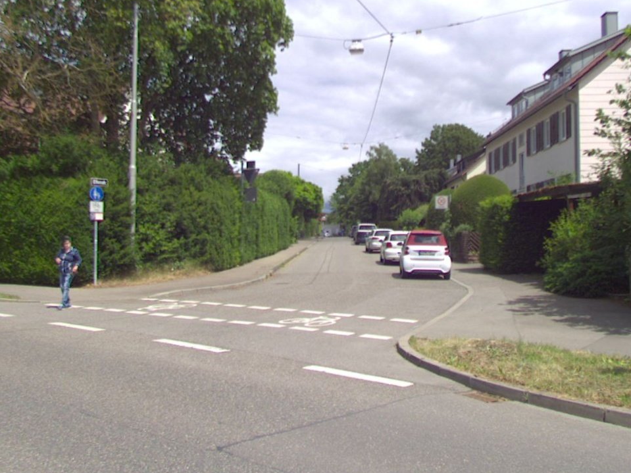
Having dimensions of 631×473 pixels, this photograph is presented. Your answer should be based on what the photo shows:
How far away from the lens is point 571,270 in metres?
15.3

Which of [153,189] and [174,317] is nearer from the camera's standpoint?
[174,317]

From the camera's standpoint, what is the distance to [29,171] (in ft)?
68.8

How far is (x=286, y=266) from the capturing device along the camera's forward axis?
2968 centimetres

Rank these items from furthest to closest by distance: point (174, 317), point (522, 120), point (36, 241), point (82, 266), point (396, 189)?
point (396, 189) > point (522, 120) > point (36, 241) > point (82, 266) > point (174, 317)

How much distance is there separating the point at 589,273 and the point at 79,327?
10844 mm

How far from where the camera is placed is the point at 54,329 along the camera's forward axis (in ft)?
36.2

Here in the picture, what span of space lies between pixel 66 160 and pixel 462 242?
16589 mm

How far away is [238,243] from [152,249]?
5.76m

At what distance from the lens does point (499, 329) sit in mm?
10948

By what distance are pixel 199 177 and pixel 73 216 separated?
5357 millimetres

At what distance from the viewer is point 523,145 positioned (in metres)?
34.7

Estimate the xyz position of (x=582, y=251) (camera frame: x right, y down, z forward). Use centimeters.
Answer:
(645, 35, 1586)

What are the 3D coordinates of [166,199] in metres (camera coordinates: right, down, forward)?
(-4.92, -1.19, 21.59)

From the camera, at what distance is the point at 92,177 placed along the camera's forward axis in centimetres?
1952

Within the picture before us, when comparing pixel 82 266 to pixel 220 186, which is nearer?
pixel 82 266

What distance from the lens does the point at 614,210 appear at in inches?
648

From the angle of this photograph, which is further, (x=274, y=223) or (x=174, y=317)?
(x=274, y=223)

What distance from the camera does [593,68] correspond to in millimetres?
26410

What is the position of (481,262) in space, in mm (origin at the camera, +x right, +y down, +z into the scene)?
(5906, 868, 23361)

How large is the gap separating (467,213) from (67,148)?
17.2 m

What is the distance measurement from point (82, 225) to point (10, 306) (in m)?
4.27

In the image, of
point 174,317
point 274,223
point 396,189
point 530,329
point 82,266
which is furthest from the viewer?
point 396,189
